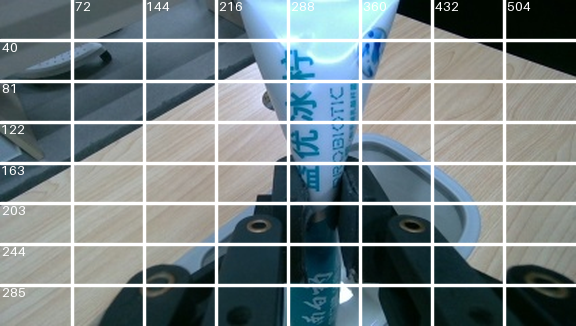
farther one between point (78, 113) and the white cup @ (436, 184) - Point (78, 113)
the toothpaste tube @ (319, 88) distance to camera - 3 inches
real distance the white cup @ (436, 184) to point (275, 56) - 4 inches
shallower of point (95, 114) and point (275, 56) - Point (275, 56)
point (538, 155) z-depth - 11 inches
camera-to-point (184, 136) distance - 13 inches
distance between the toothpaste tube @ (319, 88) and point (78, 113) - 64 inches
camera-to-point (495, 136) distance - 11 inches
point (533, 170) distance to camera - 10 inches
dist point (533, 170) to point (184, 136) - 13 inches
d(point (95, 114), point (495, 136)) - 59 inches
